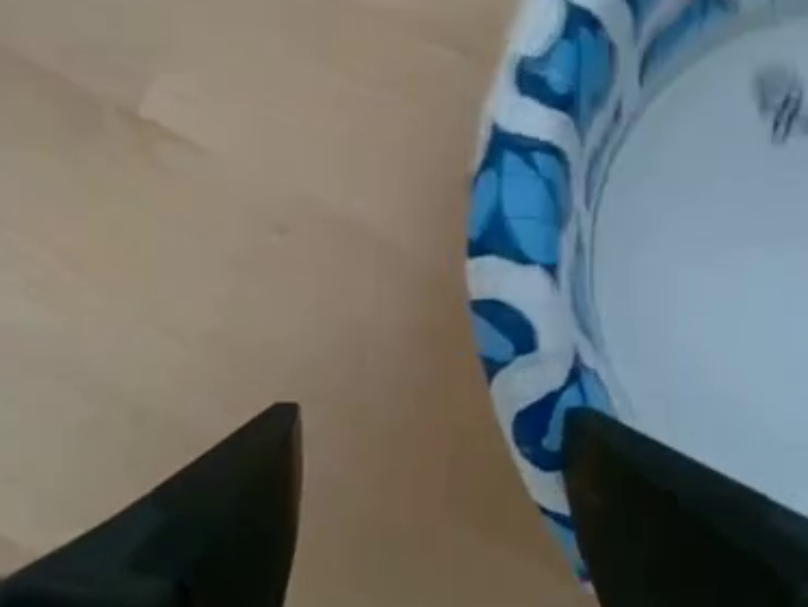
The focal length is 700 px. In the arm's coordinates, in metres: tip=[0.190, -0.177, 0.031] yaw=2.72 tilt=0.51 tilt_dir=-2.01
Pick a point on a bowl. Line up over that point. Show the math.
Bowl: at (763, 217)
Where the gripper would land: (417, 442)
Gap right in the picture: about 0.071 m
Gap up in the picture: about 0.045 m
Picture right, in the arm's axes = (cos(yaw), sin(yaw)) = (cos(2.72), sin(2.72)) = (-0.912, 0.409)
Picture up, in the arm's axes = (-sin(yaw), cos(yaw)) = (-0.409, -0.912)
Move = gap right * picture right + gap up * picture up = 0.071 * (-0.912, 0.409) + 0.045 * (-0.409, -0.912) = (-0.083, -0.012) m
Target = tip + move = (0.190, -0.177) + (-0.083, -0.012) = (0.107, -0.189) m
Distance to move = sqrt((-0.083)^2 + (-0.012)^2) = 0.084 m
Lined up already (within 0.02 m)? 0.084 >= 0.02, so no
